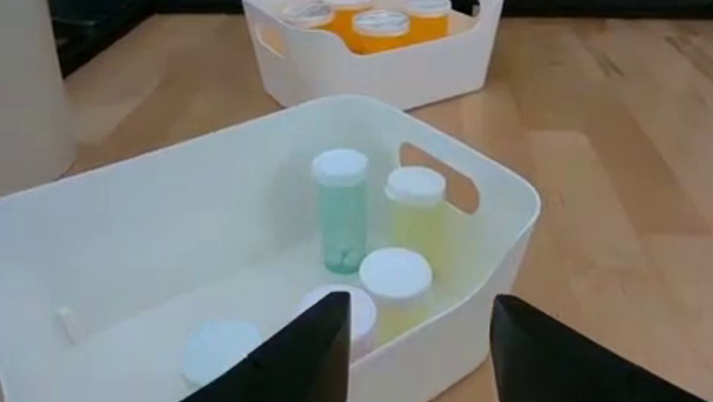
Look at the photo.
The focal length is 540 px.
nearer of point (x=572, y=99) and point (x=382, y=180): point (x=382, y=180)
nearer of point (x=177, y=122) and point (x=528, y=187): point (x=528, y=187)
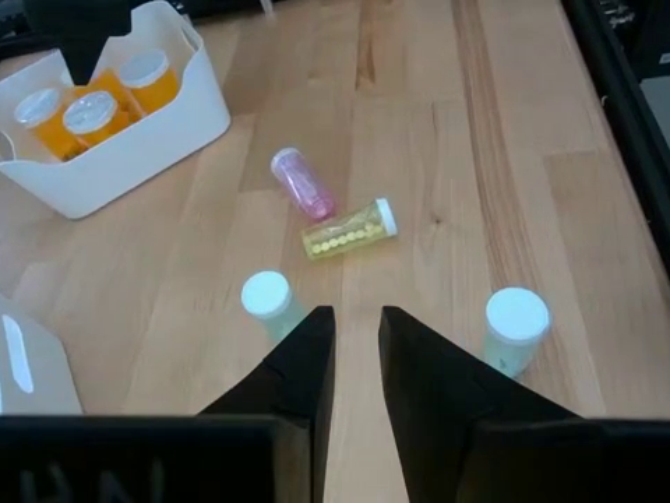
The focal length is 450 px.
nearer of point (x=603, y=199) and point (x=582, y=90): point (x=603, y=199)
nearer of point (x=292, y=309) and point (x=374, y=134): point (x=292, y=309)
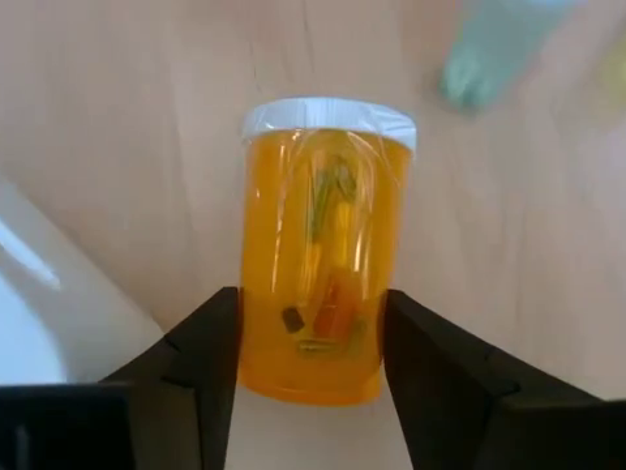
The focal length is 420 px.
nearer of point (x=322, y=192) and point (x=16, y=82): point (x=322, y=192)
